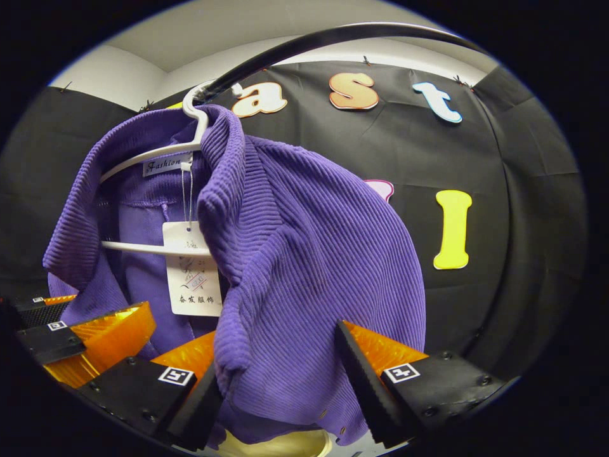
**Question:** Checking: how far is the spot at pixel column 191, row 91 from my camera right now? Report lengths in meters.
**Answer:** 0.127 meters.

**Question:** What's the length of the vector from the spot at pixel column 362, row 287 to the spot at pixel column 306, row 179? Report lengths in meters.
**Answer:** 0.093 meters.

**Question:** Along the viewing direction, how far away is the spot at pixel column 337, row 94? Report lengths in meters.
**Answer:** 0.612 meters.

**Question:** What's farther from the viewpoint: the spot at pixel column 362, row 287 or the spot at pixel column 245, row 252?
**Answer:** The spot at pixel column 362, row 287.

**Question:** How far are the spot at pixel column 271, row 209 and the spot at pixel column 245, row 252 from each other? Report lengths in meters.
**Answer:** 0.035 meters.

